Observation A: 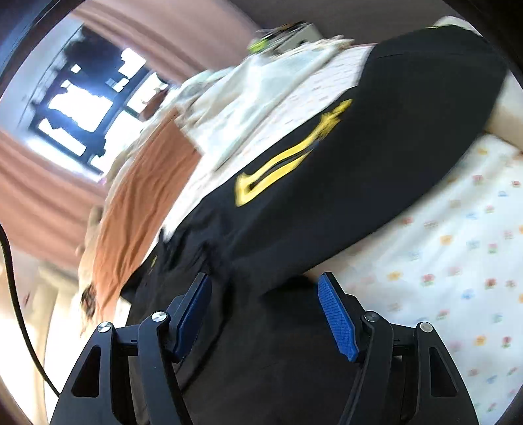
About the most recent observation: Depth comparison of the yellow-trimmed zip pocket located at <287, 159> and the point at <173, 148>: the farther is the point at <173, 148>.
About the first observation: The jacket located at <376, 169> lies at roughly 5.1 inches from the camera.
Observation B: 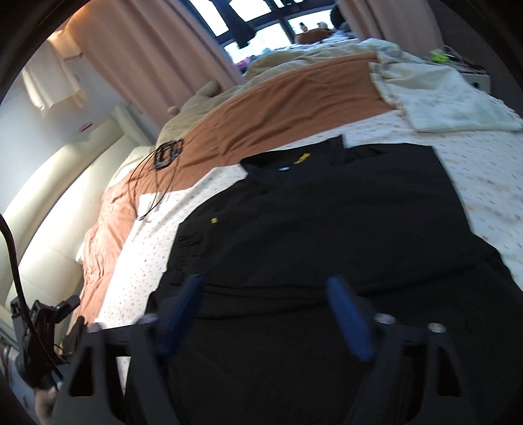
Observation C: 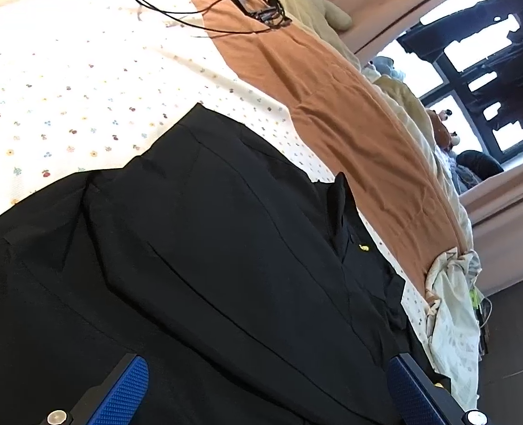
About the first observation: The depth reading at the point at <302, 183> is 6.6 inches.
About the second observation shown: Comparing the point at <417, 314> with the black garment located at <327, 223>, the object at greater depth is the black garment located at <327, 223>.
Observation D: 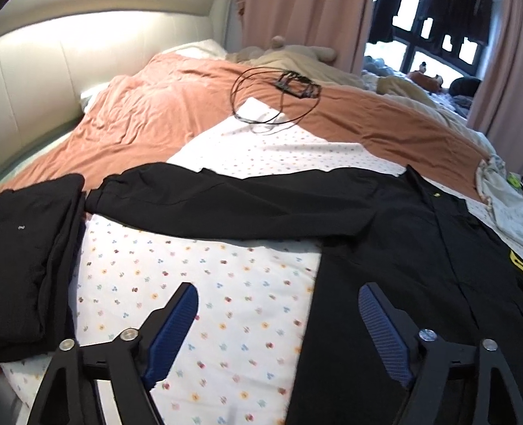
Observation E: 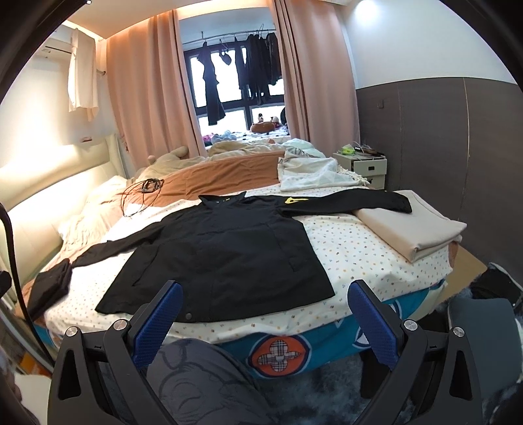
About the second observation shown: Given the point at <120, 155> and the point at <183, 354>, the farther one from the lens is the point at <120, 155>.
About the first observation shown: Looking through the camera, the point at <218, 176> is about 14.8 inches away.
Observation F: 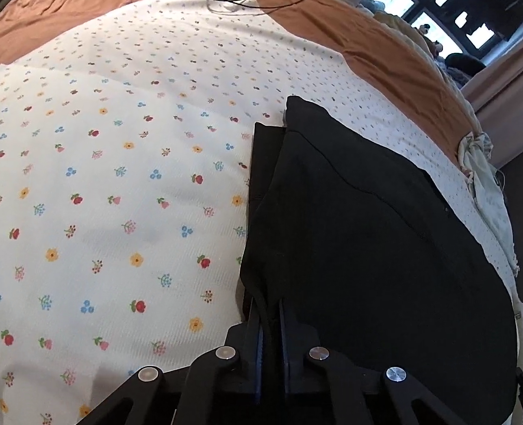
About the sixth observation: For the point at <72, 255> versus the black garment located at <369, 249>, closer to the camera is the point at <72, 255>.
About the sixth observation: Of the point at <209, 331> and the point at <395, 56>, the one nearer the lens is the point at <209, 331>.
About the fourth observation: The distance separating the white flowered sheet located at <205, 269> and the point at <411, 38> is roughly 105.7 inches.
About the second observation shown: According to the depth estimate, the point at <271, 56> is 28.2 inches from the camera.
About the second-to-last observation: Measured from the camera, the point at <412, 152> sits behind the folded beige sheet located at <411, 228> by 32.8 inches.
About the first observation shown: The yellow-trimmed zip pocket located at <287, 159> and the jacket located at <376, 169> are 5.0 inches apart.
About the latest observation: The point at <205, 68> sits 9.8 inches from the camera.
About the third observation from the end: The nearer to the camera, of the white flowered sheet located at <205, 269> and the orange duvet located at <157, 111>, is the white flowered sheet.
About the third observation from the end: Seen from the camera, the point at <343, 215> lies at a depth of 14.6 inches.
